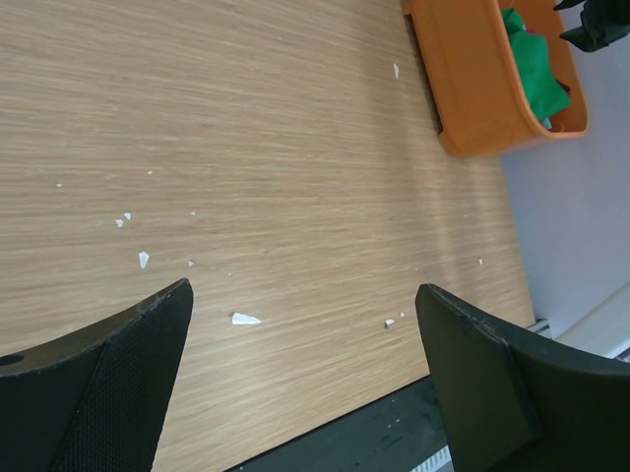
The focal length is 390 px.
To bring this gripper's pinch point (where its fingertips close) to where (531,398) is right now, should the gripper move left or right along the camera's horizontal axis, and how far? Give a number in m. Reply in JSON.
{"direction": "right", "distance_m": 0.045}

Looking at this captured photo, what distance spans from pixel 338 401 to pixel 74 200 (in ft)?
1.216

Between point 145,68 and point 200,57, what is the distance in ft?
0.230

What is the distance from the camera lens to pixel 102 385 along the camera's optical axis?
83 millimetres

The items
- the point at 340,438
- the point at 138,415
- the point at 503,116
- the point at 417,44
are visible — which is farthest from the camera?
the point at 417,44

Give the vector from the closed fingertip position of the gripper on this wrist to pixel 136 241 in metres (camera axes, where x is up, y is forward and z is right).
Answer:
(0.015, 0.227, -0.172)

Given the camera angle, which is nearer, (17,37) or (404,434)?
(17,37)

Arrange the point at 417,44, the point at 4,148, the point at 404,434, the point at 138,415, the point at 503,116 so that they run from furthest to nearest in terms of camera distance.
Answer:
the point at 417,44
the point at 503,116
the point at 404,434
the point at 4,148
the point at 138,415

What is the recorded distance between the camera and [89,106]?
372 millimetres

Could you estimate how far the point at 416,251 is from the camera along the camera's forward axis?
62.3 centimetres

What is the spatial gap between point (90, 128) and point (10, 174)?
8.0 centimetres

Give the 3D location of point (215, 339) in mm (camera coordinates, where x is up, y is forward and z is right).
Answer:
(-107, 405, -106)

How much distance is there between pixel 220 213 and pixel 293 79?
0.231 m

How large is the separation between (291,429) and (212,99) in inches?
15.49

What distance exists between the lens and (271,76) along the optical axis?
512 mm

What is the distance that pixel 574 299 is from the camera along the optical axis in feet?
2.602

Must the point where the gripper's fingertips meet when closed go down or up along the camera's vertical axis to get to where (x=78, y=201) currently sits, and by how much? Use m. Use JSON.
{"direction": "up", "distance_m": 0.052}

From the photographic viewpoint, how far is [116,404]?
88 mm

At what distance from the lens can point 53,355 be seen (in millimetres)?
77

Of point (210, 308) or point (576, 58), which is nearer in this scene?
point (210, 308)

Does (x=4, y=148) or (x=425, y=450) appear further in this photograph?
(x=425, y=450)

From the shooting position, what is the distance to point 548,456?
7.2 centimetres

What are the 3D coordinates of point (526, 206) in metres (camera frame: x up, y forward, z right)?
(0.068, 0.835, 0.457)

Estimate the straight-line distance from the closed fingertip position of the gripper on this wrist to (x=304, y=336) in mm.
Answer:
338

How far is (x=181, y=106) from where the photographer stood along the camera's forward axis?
42.9 centimetres

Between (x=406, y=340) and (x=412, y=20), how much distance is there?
1.962 ft

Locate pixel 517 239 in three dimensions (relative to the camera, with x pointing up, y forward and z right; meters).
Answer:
(-0.003, 0.827, 0.433)
